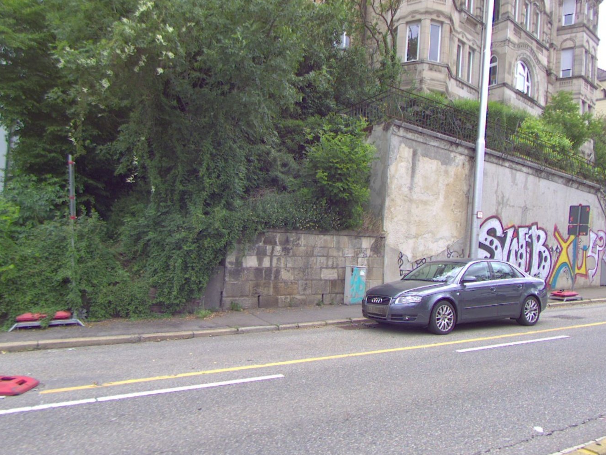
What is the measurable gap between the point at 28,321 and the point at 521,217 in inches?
609

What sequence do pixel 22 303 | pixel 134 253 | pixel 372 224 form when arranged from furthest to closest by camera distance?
pixel 372 224, pixel 134 253, pixel 22 303

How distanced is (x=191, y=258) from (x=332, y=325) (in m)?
3.26

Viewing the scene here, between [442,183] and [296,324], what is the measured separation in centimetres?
730

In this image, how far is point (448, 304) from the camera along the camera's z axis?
898 cm

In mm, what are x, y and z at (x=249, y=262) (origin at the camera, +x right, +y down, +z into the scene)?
(-1256, 773, 10473)

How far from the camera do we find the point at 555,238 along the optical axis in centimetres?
1820

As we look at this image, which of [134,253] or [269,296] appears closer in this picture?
[134,253]

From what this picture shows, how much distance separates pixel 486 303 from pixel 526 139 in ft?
42.0

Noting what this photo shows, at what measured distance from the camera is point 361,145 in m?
11.4

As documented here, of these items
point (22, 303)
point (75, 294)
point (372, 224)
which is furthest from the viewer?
point (372, 224)

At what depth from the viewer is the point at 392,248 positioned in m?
12.9

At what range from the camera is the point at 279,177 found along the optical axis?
13353mm

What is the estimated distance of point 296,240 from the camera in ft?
36.7

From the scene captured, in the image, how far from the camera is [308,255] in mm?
11342

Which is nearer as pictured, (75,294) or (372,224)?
(75,294)

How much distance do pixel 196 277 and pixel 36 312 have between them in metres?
3.13

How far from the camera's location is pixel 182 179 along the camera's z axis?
33.7ft

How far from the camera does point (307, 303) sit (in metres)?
11.1

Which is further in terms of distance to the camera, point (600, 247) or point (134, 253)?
point (600, 247)

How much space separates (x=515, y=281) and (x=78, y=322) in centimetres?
881

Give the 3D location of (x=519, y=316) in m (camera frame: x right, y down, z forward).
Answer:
(4.58, 1.84, 10.01)

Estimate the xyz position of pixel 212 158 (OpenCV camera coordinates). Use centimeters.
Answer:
(-209, -153, 1033)
